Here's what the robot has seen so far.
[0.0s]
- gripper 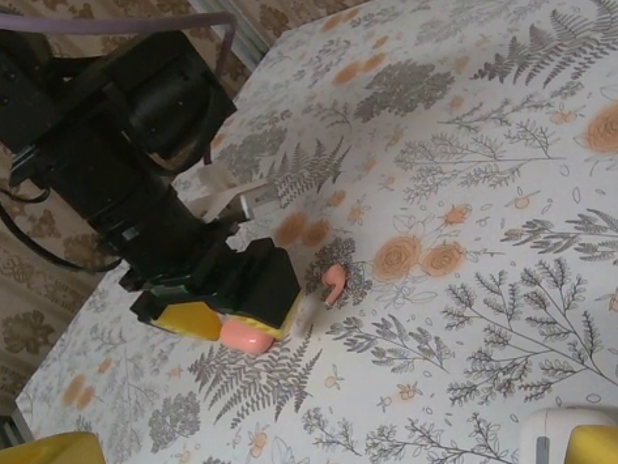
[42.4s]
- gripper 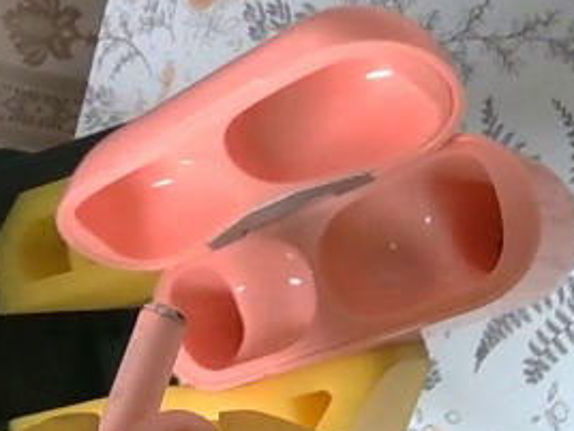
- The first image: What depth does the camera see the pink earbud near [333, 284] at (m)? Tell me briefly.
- The pink earbud near [333, 284] sits 0.401 meters from the camera.
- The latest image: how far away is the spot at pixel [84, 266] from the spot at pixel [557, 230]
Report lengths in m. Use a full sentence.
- Measured point to point, the spot at pixel [557, 230] and the spot at pixel [84, 266] are 0.070 meters apart.
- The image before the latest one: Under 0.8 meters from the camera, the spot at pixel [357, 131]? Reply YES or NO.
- YES.
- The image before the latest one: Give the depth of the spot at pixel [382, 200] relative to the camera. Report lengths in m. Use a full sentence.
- The distance between the lens and the spot at pixel [382, 200] is 0.437 meters.
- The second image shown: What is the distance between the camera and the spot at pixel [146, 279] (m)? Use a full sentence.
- The camera sees the spot at pixel [146, 279] at a depth of 0.133 meters.
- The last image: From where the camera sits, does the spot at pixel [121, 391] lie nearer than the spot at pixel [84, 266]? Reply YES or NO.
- YES.
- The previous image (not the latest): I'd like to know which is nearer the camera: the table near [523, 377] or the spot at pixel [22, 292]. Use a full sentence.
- For the table near [523, 377] versus the spot at pixel [22, 292], closer to the camera is the table near [523, 377].
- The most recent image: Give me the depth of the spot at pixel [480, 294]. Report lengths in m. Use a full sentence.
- The range from the camera to the spot at pixel [480, 294] is 0.103 meters.
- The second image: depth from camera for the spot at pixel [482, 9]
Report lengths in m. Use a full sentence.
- Along the camera's viewing axis, the spot at pixel [482, 9] is 0.345 meters out.
